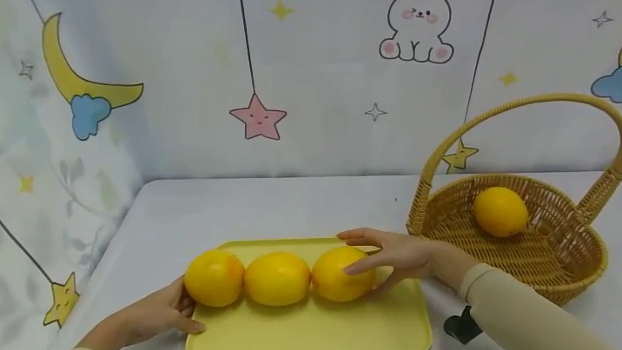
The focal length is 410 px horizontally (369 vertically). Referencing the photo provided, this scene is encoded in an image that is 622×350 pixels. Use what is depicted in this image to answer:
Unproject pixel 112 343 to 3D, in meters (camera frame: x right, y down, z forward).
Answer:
(-0.208, 0.197, 0.433)

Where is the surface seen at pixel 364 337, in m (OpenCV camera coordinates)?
(0.068, 0.227, 0.502)

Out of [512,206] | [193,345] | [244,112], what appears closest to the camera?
[193,345]

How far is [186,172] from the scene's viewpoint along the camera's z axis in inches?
32.22

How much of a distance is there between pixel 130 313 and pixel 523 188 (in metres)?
0.60

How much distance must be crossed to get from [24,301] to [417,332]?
469 mm

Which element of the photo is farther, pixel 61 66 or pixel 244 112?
pixel 244 112

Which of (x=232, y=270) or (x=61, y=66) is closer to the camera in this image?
(x=232, y=270)

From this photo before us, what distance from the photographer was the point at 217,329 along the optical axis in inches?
20.60

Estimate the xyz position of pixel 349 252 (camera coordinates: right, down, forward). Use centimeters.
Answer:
(5.3, 11.9, 55.4)

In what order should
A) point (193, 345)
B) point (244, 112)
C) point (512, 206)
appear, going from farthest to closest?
point (244, 112)
point (512, 206)
point (193, 345)

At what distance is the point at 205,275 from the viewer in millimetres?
514

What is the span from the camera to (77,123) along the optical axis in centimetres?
64.3

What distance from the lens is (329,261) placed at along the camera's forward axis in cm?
53.3

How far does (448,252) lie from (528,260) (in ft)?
0.80

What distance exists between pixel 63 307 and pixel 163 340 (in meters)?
0.15

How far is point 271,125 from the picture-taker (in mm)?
747

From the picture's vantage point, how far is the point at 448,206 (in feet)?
2.17

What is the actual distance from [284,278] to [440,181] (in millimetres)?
317

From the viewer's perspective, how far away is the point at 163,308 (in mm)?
480

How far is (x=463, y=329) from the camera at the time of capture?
43.8cm

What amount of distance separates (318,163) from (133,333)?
1.563 ft

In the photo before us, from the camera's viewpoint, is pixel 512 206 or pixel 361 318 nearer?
pixel 361 318
